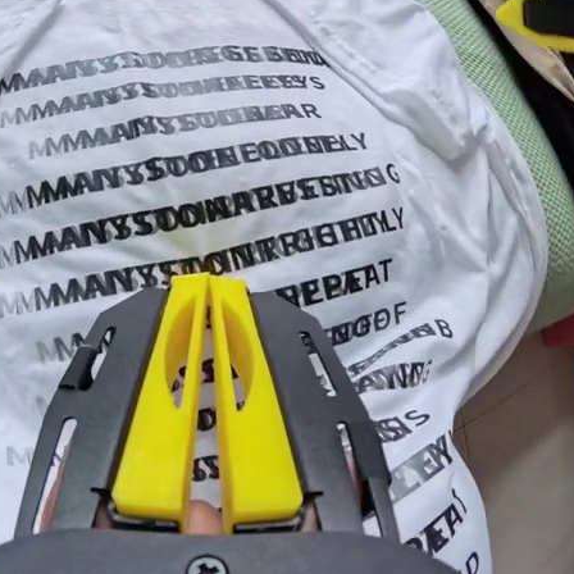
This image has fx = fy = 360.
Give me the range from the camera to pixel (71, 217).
Around 6.0 in.
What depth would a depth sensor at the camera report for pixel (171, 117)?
Around 7.1 in.
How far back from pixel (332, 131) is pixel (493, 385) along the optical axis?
Around 25.5 in.
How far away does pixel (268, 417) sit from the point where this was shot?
Around 3.1 in.
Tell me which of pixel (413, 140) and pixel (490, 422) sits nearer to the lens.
Pixel (413, 140).
